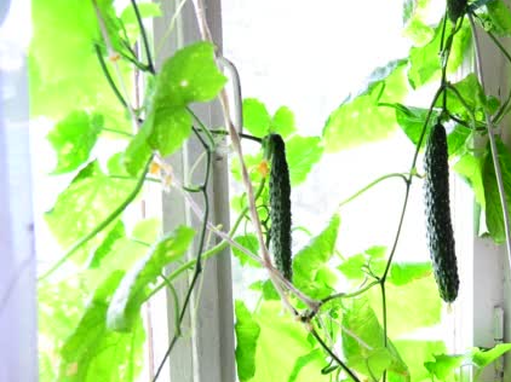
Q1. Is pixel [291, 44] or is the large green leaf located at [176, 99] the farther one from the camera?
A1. pixel [291, 44]

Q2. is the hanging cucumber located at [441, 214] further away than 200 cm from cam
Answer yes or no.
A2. no

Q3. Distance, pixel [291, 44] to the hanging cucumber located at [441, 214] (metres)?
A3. 0.304 m

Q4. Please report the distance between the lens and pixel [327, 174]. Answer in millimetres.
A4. 1194 mm

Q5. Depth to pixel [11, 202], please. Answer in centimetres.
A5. 77.2 cm

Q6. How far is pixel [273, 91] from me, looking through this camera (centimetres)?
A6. 113.8 cm

